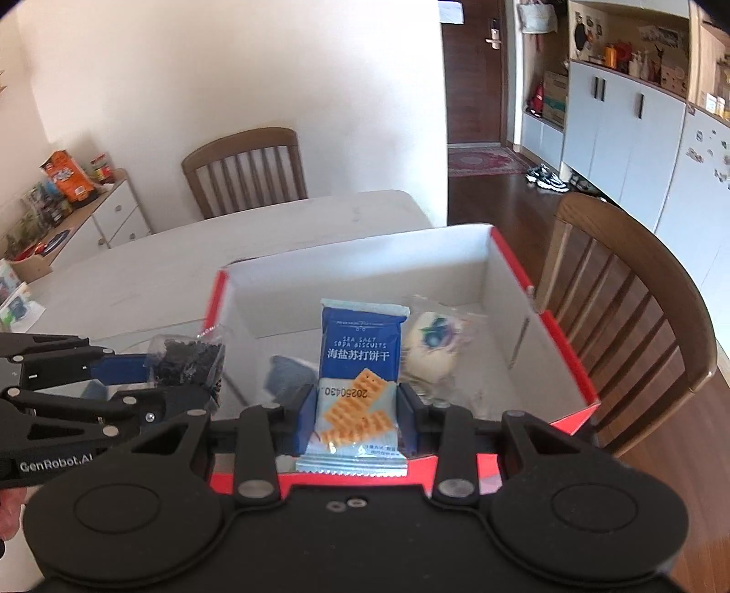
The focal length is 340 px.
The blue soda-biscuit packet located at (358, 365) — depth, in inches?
5.4
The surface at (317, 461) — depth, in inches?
4.8
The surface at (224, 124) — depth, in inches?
40.2
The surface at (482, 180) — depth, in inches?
87.7
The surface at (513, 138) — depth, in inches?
99.0
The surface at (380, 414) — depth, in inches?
5.0
